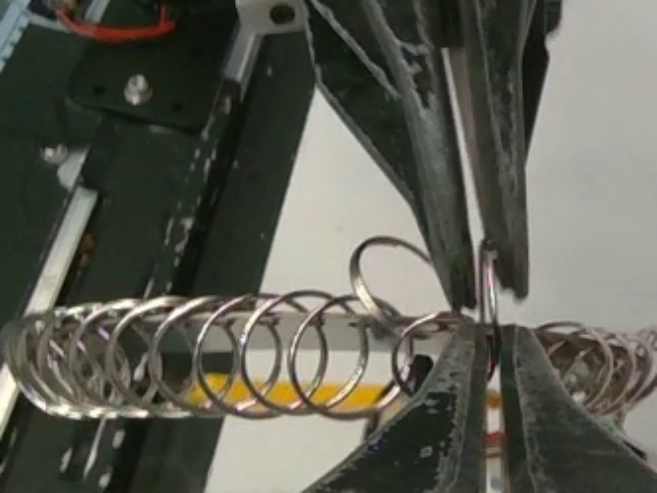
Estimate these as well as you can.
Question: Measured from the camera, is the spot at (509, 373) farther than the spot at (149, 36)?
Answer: no

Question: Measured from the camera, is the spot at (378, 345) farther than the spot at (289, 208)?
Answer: no

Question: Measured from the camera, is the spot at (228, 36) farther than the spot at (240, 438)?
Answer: yes

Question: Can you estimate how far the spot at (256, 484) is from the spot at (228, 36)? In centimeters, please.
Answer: The 3D distance between the spot at (228, 36) and the spot at (256, 484) comes to 25.0cm.

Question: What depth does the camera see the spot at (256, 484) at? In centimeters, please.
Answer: The camera depth at the spot at (256, 484) is 39.8cm.

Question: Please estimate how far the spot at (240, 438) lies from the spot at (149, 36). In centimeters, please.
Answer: The estimated distance from the spot at (149, 36) to the spot at (240, 438) is 23.0cm.

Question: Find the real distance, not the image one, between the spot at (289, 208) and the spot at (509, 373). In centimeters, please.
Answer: A straight line from the spot at (289, 208) to the spot at (509, 373) would be 35.6cm long.

